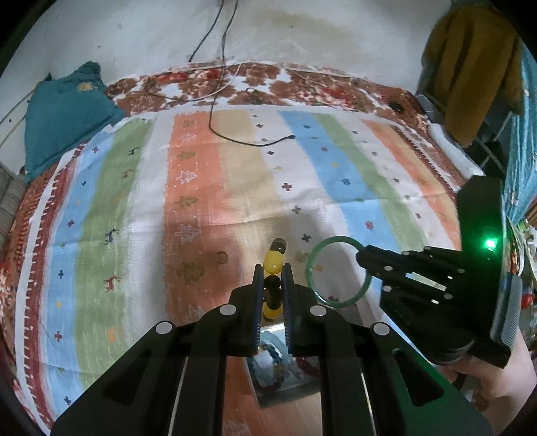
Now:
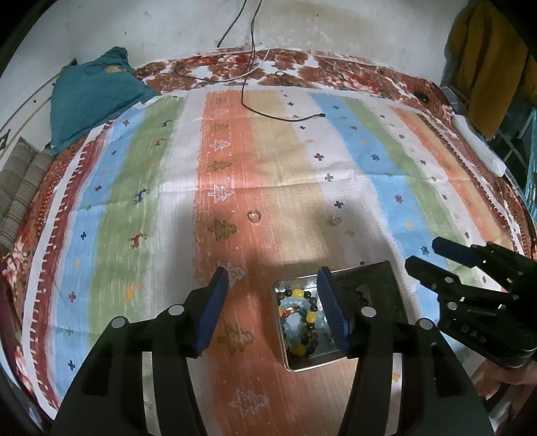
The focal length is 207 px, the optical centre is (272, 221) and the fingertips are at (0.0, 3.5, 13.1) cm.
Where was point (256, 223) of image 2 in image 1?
[224, 265]
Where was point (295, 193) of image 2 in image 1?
[262, 229]
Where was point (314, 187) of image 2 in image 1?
[282, 222]
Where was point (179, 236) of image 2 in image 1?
[150, 280]
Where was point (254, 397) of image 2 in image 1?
[235, 426]
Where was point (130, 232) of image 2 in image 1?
[104, 274]
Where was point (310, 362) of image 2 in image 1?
[283, 396]
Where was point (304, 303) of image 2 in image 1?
[271, 340]
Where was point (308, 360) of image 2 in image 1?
[280, 395]
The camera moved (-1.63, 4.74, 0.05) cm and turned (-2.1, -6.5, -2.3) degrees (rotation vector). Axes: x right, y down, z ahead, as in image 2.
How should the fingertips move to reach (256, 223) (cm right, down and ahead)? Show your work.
Match in image 1: (224, 265)
Lens distortion: small
Without the rotation = (224, 265) rotated by (2.1, 6.5, 2.3) degrees = (247, 255)
Disparity in y = 255 − 223 = 32 px
Pixels from centre = 255 − 221 = 34 px
Depth = (focal length × move down − pixels from centre × move ahead) / disparity = (207 × 4.74 − 34 × 0.05) / 32 = (981.18 − 1.7) / 32 = 979.48 / 32 = 30.6 cm
Right of the camera ≈ -2.2 cm
Down from the camera ≈ 0.4 cm
From the fingertips = (right, down, depth) − fingertips = (-2.2, 0.4, 30.6) − (0.0, 3.5, 13.1) = (-2.2, -3.1, 17.5) cm
Between the fingers? no
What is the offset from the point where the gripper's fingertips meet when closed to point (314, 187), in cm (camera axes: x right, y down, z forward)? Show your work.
Match in image 1: (282, 222)
Lens distortion: small
Without the rotation = (282, 222) rotated by (2.1, 6.5, 2.3) degrees = (306, 215)
Disparity in y = 215 − 187 = 28 px
Pixels from centre = 215 − 221 = -6 px
Depth = (focal length × move down − pixels from centre × move ahead) / disparity = (207 × 4.74 − (-6) × 0.05) / 28 = (981.18 − (-0.3)) / 28 = 981.48 / 28 = 35.1 cm
Right of the camera ≈ 7.4 cm
Down from the camera ≈ -5.8 cm
From the fingertips = (right, down, depth) − fingertips = (7.4, -5.8, 35.1) − (0.0, 3.5, 13.1) = (7.4, -9.3, 22.0) cm
Between the fingers? no
